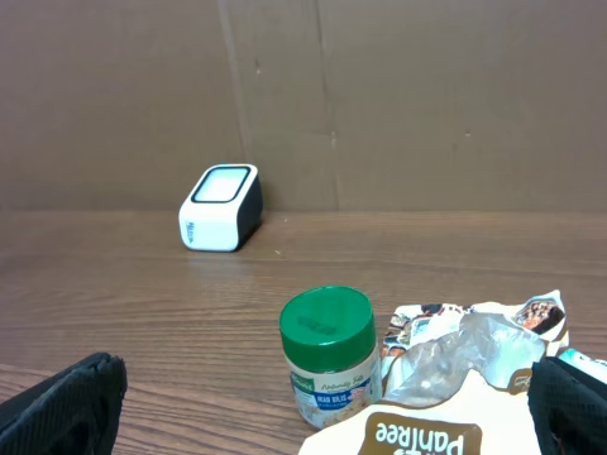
1. Is the camera more than 0.31 m away from the spot at (371, 168)? (yes/no)
yes
2. Identify the one closer to the camera: the spot at (506, 273) or the spot at (290, 345).
the spot at (290, 345)
3. farther from camera: the spot at (147, 386) than the spot at (519, 33)? (yes/no)
no
4. what is distance between the spot at (371, 168) and the spot at (506, 273)
around 0.255 m
